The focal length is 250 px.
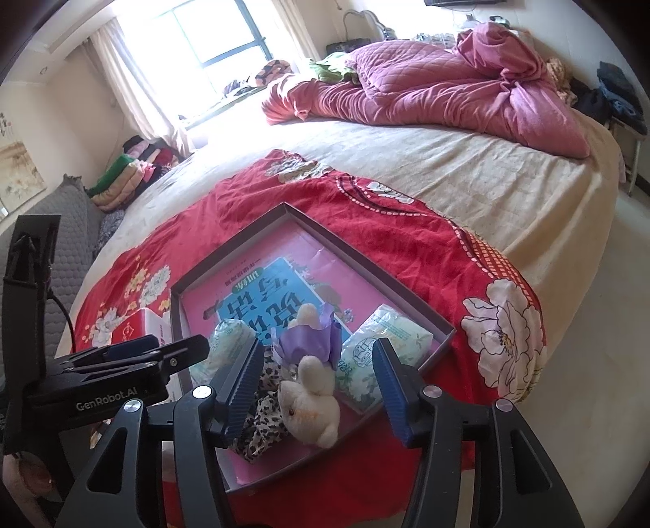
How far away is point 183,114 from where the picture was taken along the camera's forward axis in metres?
2.36

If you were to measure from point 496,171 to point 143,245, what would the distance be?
2.701ft

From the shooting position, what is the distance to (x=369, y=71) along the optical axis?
2.050 ft

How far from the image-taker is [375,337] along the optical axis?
7.15 inches

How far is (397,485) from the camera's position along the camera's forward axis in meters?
0.14

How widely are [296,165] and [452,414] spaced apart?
0.58 metres

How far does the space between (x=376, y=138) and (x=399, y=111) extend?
0.10 m

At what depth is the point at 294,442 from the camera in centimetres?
16.8

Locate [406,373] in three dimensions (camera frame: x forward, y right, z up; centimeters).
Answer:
(8.7, 3.3, -3.6)

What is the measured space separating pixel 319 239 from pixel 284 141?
586mm

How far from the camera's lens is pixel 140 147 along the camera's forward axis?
5.494ft

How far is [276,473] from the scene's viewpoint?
0.13m

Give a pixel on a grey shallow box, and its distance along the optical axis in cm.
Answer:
(358, 262), 25.4 cm

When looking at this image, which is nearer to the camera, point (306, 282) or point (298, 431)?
point (298, 431)

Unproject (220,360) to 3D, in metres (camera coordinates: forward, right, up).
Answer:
(0.208, -0.091, -0.075)

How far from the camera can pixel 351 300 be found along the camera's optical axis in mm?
245

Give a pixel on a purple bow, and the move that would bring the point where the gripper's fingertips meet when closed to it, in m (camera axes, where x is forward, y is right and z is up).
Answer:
[307,346], offset (0.028, -0.009, -0.007)

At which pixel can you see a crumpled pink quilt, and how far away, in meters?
(447, 89), 0.403 meters

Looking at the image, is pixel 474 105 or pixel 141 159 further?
pixel 141 159

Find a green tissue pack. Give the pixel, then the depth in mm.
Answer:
(226,345), 215 mm

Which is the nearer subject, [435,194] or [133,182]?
[435,194]

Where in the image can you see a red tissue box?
(134, 331)

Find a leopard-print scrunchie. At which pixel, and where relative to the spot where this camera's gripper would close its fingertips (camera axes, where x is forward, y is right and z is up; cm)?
(264, 406), offset (4.9, -4.5, -6.6)
